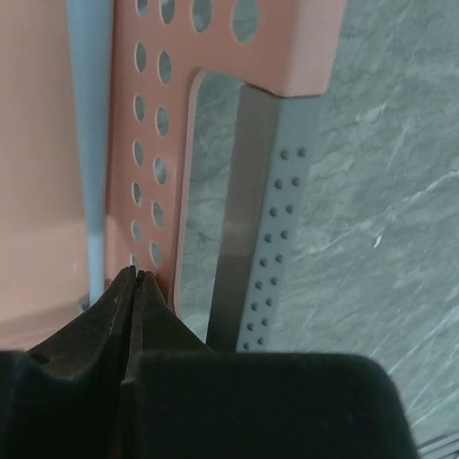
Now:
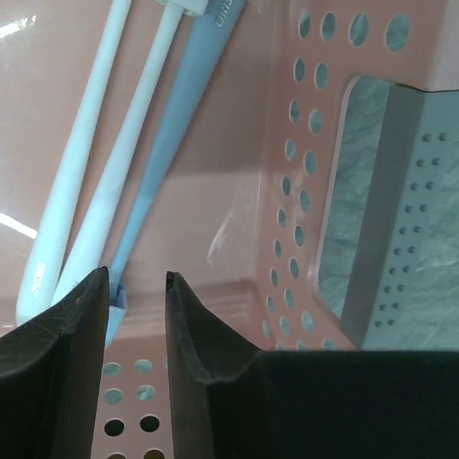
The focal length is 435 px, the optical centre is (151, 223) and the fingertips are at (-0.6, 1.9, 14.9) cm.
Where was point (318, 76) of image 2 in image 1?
[161, 67]
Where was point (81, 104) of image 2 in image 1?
out of view
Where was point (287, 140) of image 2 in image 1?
[134, 141]
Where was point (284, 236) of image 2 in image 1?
[140, 250]
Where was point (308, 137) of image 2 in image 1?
[156, 139]
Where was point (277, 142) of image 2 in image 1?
[123, 143]
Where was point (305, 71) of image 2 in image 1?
[146, 60]
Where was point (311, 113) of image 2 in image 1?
[157, 111]
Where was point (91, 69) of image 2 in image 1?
out of view
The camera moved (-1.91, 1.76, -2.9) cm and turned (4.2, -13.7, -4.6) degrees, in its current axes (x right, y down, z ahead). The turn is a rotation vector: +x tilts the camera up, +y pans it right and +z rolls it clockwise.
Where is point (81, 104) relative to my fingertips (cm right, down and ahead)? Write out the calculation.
In image 1: out of view, so can't triangulate
Estimated depth ≈ 17.0 cm
Right of the camera = (x - centre x) · depth / focal length = (81 - 151) · 17.0 / 435 = -2.7 cm
Down from the camera = (y - centre y) · depth / focal length = (104 - 223) · 17.0 / 435 = -4.7 cm
From the fingertips = (right, down, depth) - fingertips = (-2.7, -4.7, 17.0) - (-0.6, 1.9, 14.9) = (-2.1, -6.6, 2.1) cm
Between the fingers? no
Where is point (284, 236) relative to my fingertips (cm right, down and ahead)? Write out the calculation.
In image 1: (140, 250)
Lens distortion: small
Corrected for the turn = (140, 250) rotated by (-4.2, 13.7, 4.6) degrees = (242, 287)
Parallax in y = 287 - 236 = 51 px
Pixels from centre = 287 - 223 = 64 px
Depth = (focal length · move down - pixels from centre · move ahead) / parallax = (435 · 1.76 - 64 · (-2.9)) / 51 = (765.6 - (-185.6)) / 51 = 951.2 / 51 = 18.7 cm
Right of the camera = (x - centre x) · depth / focal length = (284 - 151) · 18.7 / 435 = 5.7 cm
Down from the camera = (y - centre y) · depth / focal length = (236 - 223) · 18.7 / 435 = 0.6 cm
From the fingertips = (right, down, depth) - fingertips = (5.7, 0.6, 18.7) - (-0.6, 1.9, 14.9) = (6.3, -1.3, 3.8) cm
Between the fingers? no
